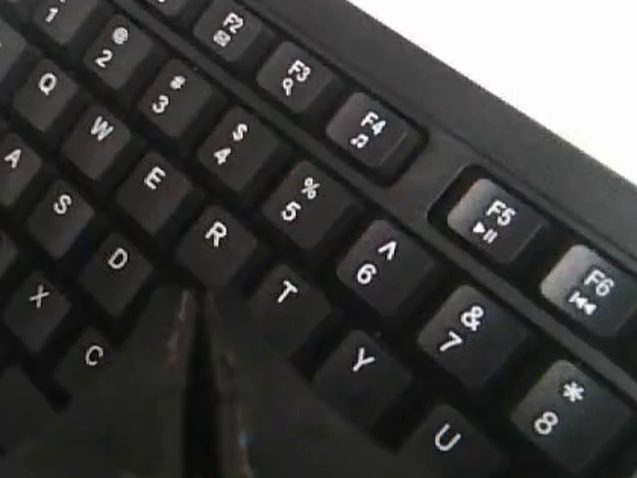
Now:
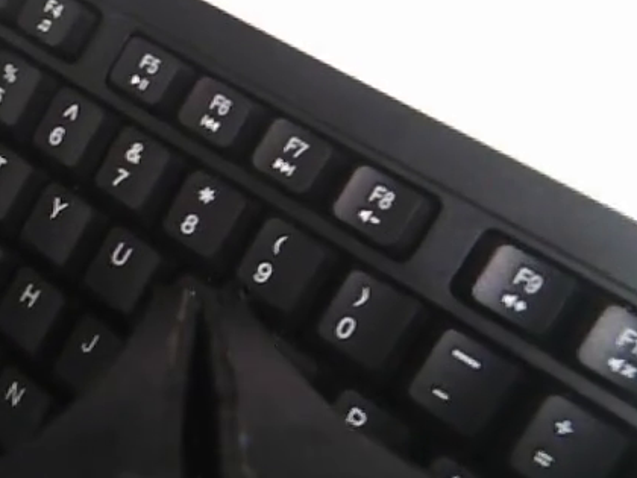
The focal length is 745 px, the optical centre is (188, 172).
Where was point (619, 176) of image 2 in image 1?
out of view
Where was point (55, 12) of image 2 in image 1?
[369, 126]
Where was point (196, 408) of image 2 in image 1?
on the gripper
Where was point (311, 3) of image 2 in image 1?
out of view
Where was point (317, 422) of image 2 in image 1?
on the gripper
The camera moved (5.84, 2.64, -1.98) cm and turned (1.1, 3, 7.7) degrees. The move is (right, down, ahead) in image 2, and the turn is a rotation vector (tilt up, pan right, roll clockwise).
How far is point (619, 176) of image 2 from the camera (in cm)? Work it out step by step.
Same point in image 1: out of view, so can't triangulate
Depth by eye ≈ 14.6 cm
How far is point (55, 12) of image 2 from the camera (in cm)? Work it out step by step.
Same point in image 1: (369, 126)
Lens distortion: small
With the camera's turn undone = (369, 126) rotated by (-1.1, -3, -7.7) degrees = (321, 120)
Parallax in x = 321 - 55 = 266 px
Pixels from centre = 321 - 188 = 133 px
Depth = (focal length · move right - pixels from centre · move ahead) / parallax = (745 · 5.84 - 133 · (-1.98)) / 266 = (4350.8 - (-263.34)) / 266 = 4614.14 / 266 = 17.3 cm
